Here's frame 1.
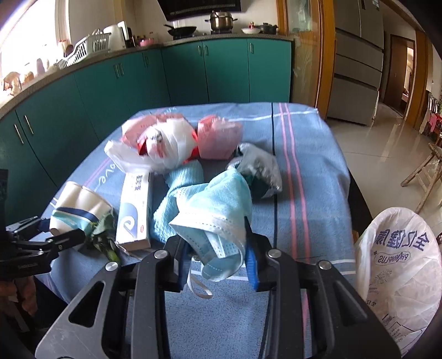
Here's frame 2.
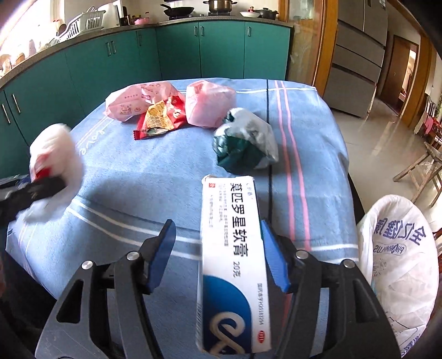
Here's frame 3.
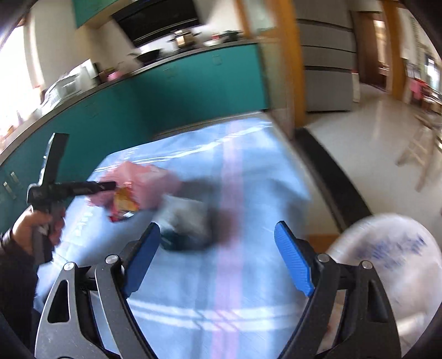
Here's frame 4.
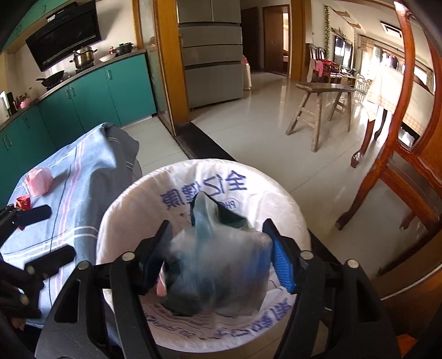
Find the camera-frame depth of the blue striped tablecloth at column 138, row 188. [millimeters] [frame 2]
167 mm
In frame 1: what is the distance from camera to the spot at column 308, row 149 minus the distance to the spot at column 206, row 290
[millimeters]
132 mm
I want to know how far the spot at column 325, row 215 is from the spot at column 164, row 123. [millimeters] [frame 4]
1515 mm
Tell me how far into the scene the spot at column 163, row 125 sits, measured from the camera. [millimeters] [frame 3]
1736 mm
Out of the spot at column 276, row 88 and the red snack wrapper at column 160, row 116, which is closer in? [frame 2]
the red snack wrapper at column 160, row 116
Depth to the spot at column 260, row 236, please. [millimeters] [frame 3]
182 mm
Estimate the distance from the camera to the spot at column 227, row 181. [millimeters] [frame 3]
268 mm
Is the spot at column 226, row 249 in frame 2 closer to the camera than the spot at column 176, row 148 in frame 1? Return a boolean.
true
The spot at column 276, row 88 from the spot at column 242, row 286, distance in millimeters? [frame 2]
341 mm
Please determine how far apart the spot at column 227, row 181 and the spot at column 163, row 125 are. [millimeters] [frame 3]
1700 mm
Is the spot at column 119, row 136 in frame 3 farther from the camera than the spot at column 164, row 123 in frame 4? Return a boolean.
false
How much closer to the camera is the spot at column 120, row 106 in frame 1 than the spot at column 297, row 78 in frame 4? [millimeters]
2250 mm
